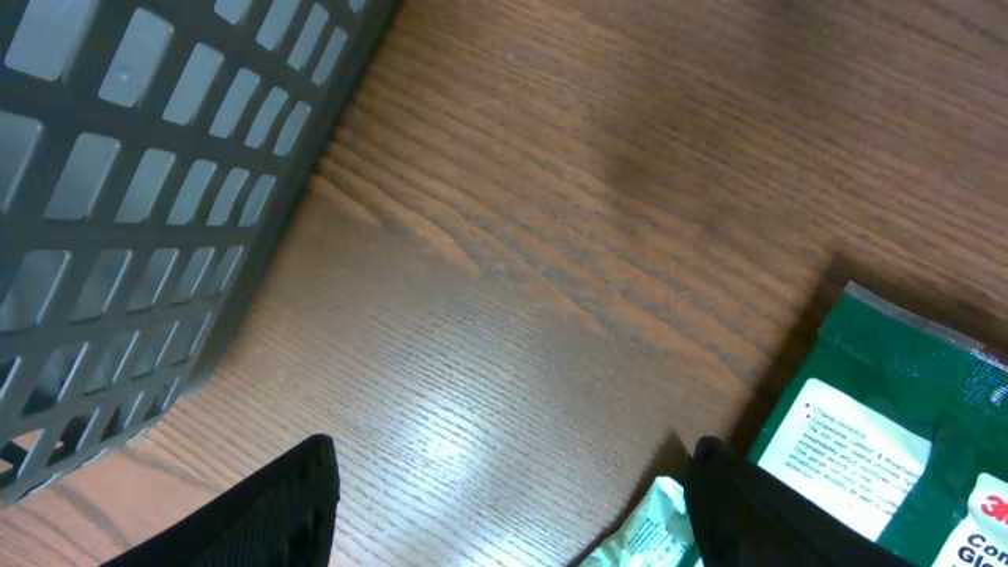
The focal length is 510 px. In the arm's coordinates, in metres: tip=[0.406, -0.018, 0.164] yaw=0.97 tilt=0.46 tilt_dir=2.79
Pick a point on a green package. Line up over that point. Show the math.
Green package: at (898, 426)
Going straight down, the gripper lands at: (545, 346)
Offset right in the image ≈ 0.147 m
Offset up in the image ≈ -0.023 m
Image right, in the arm's axes = (cos(yaw), sin(yaw)) = (cos(0.97), sin(0.97)) = (0.565, 0.825)
Image up, in the arm's axes = (-sin(yaw), cos(yaw)) = (-0.825, 0.565)
Move = offset right × image right + offset up × image up = 0.147 × (0.565, 0.825) + (-0.023) × (-0.825, 0.565) = (0.102, 0.108) m
New position = tip + move = (0.406, -0.018) + (0.102, 0.108) = (0.508, 0.090) m
Length of the move = √(0.102² + 0.108²) = 0.149 m
Already lined up (within 0.02 m)? 0.149 ≥ 0.02, so no
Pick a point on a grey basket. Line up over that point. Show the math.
Grey basket: at (142, 189)
Going straight down, the gripper lands at: (545, 346)
Offset right in the image ≈ -0.124 m
Offset up in the image ≈ 0.061 m
Image right, in the arm's axes = (cos(yaw), sin(yaw)) = (cos(0.97), sin(0.97)) = (0.565, 0.825)
Image up, in the arm's axes = (-sin(yaw), cos(yaw)) = (-0.825, 0.565)
Move = offset right × image right + offset up × image up = -0.124 × (0.565, 0.825) + 0.061 × (-0.825, 0.565) = (-0.120, -0.068) m
New position = tip + move = (0.406, -0.018) + (-0.120, -0.068) = (0.286, -0.086) m
Length of the move = √((-0.120)² + (-0.068)²) = 0.138 m
Already lined up (within 0.02 m)? 0.138 ≥ 0.02, so no
